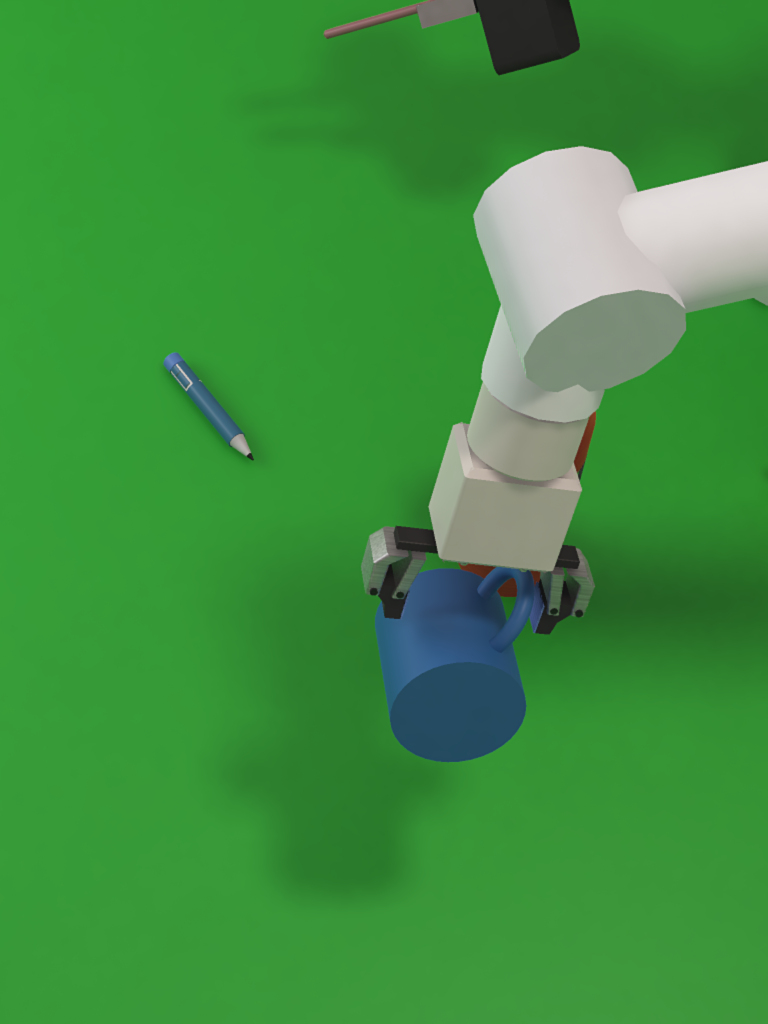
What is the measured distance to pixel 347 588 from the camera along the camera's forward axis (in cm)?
144.0

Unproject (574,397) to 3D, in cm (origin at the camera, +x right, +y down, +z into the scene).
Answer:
(9.6, -5.8, 100.4)

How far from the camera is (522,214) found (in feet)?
3.190

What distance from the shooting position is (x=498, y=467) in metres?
1.036

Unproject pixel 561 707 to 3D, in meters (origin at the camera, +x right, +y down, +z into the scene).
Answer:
(0.125, 0.138, 1.401)

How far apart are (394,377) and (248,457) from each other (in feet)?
0.452

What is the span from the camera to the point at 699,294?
968 mm

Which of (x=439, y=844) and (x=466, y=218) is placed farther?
(x=466, y=218)

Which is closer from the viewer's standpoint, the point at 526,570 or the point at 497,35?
the point at 526,570

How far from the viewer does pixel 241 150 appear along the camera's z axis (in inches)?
64.84

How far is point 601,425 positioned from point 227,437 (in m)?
0.288

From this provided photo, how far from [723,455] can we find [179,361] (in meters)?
0.423

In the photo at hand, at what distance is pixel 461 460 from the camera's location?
1.049 meters

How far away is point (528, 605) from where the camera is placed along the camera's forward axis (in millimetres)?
1109

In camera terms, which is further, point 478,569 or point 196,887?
point 478,569

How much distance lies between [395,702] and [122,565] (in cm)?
39.0

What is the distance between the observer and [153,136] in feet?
5.410
